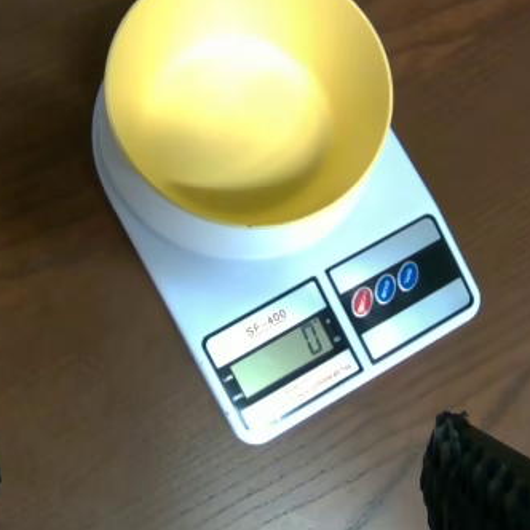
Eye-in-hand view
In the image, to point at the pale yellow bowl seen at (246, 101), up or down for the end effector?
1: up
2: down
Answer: 1
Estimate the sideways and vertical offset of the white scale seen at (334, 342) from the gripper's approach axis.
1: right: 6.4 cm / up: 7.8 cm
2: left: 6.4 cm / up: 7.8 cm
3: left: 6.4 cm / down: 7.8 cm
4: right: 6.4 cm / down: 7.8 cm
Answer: 4
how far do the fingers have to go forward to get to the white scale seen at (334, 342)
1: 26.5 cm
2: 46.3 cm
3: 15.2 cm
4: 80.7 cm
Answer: 3
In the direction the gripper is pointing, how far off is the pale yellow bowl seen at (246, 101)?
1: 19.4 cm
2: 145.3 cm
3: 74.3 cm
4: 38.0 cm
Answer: 1
